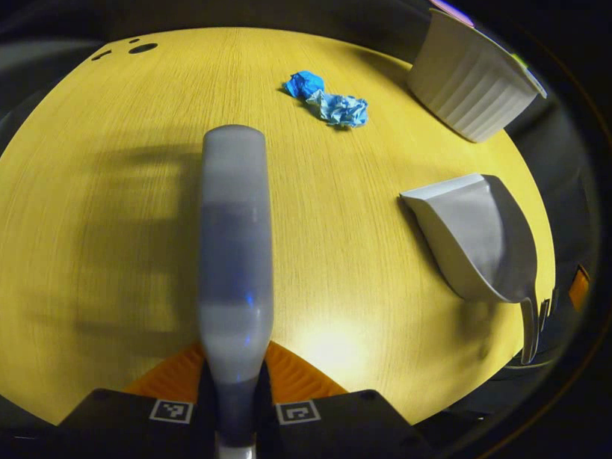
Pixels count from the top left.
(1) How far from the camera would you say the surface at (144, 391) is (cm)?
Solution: 5.9
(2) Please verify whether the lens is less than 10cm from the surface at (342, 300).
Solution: Nope
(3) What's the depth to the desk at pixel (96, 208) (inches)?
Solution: 4.9
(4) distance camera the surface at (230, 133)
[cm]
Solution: 11.7
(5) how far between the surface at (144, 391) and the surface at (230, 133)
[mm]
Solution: 151
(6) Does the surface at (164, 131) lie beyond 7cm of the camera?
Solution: Yep
